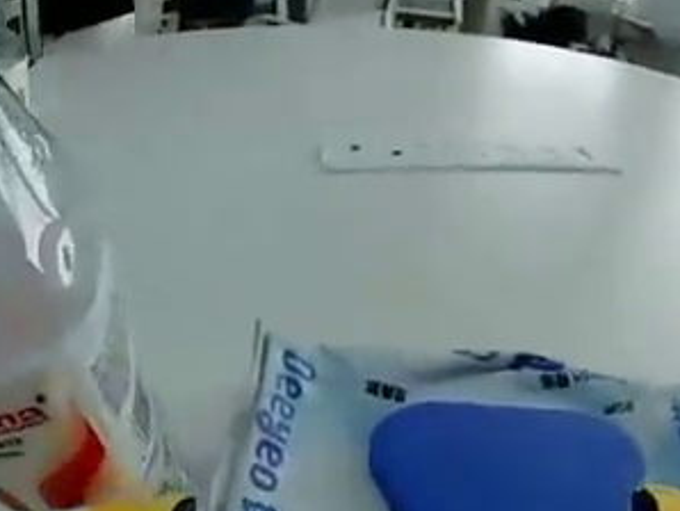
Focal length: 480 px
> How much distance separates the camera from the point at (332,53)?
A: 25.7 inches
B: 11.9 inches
A
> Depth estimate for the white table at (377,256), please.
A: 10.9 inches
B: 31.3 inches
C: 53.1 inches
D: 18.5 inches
A
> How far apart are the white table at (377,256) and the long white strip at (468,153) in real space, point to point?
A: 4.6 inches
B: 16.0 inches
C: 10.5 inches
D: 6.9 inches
D
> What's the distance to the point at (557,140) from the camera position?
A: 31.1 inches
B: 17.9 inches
B
